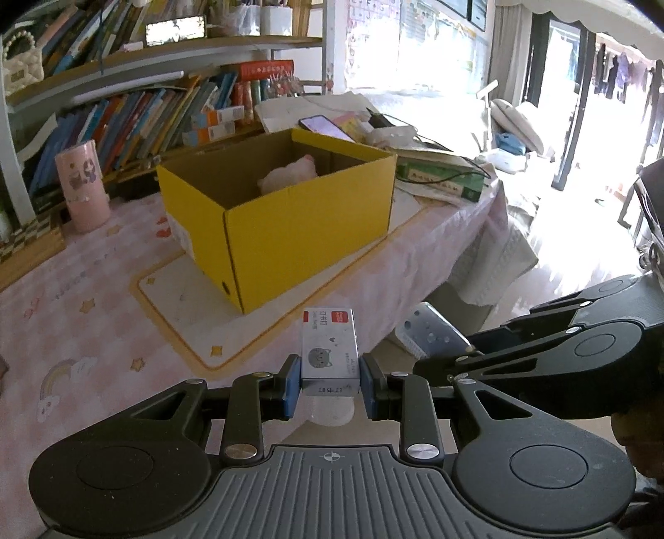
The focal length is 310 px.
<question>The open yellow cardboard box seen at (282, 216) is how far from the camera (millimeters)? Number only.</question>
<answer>277</answer>
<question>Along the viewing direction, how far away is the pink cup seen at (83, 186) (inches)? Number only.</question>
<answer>15.7</answer>
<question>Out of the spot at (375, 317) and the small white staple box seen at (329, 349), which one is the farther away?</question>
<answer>spot at (375, 317)</answer>
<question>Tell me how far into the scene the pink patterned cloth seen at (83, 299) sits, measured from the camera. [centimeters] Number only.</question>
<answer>31.2</answer>
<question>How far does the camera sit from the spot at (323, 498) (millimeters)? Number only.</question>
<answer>47</answer>
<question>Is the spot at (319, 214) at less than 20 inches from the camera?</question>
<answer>Yes</answer>
